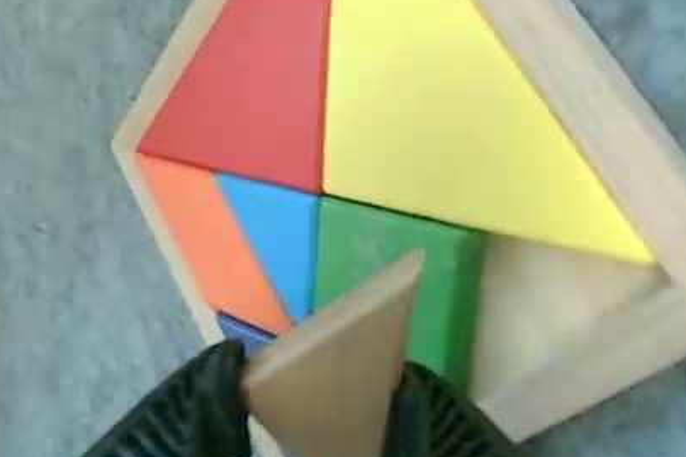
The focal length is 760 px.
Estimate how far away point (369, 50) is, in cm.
14.5
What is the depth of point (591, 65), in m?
0.117
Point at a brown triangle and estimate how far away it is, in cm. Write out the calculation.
Pixel: (340, 354)
Edge pixels: (246, 365), (391, 393)
Size in pixels = √((391 - 246)² + (393 - 365)²) = 148 px
Actual size ≈ 2.2 cm
Distance = focal length · actual size / size in pixels = 760 · 2.2 / 148 = 11.3 cm
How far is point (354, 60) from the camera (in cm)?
14.7
